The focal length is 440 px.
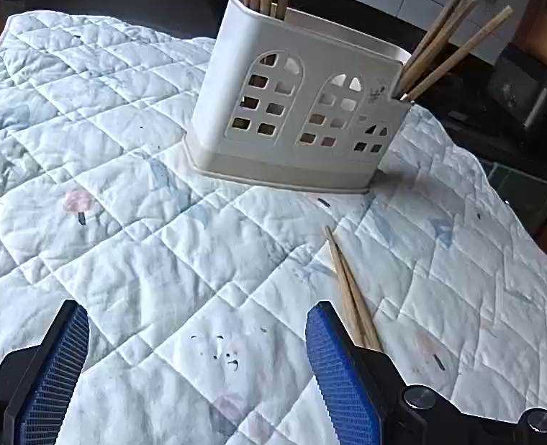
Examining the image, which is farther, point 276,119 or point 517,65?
point 517,65

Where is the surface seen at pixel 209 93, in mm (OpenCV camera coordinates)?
(-50, -102, 340)

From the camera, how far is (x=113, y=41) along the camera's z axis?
0.53m

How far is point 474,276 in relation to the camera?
41.4 centimetres

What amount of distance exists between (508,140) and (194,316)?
3.664 feet

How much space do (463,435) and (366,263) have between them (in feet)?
0.95

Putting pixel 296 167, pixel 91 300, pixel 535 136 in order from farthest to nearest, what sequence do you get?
pixel 535 136 > pixel 296 167 > pixel 91 300

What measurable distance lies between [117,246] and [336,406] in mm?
206

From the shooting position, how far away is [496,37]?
1.37 m

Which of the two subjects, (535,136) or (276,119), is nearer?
(276,119)

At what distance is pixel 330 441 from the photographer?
0.22 metres

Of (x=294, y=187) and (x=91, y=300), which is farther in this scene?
(x=294, y=187)

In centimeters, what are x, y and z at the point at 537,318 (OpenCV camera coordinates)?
(28.2, 10.2, 40.3)

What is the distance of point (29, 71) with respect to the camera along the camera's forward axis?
39.1 centimetres

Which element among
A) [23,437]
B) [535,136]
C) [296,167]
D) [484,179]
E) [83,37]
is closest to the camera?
[23,437]

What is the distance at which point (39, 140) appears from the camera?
1.041 feet

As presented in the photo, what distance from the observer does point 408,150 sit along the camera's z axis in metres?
0.60

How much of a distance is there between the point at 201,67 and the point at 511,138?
946mm

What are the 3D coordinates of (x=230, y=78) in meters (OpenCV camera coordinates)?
(-0.030, -0.107, 0.319)

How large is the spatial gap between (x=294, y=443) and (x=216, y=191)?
0.21 metres

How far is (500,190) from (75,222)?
1.09 metres

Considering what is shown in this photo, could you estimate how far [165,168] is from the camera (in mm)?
354

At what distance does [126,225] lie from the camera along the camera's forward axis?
28.5 centimetres
